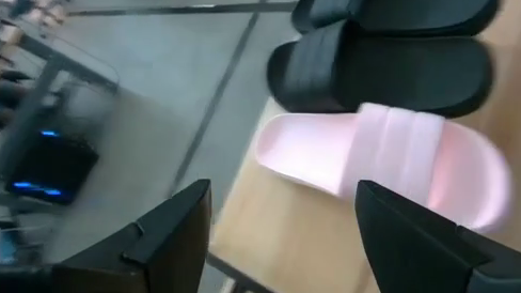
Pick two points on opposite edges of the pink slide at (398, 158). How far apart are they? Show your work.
True span ≈ 26.6 cm
Edges: (263, 127), (510, 185)
Span in the image = √((510 - 263)² + (185 - 127)²) = 254 px
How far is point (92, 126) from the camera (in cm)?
288.5
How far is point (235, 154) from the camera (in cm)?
189.7
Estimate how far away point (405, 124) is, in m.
0.299
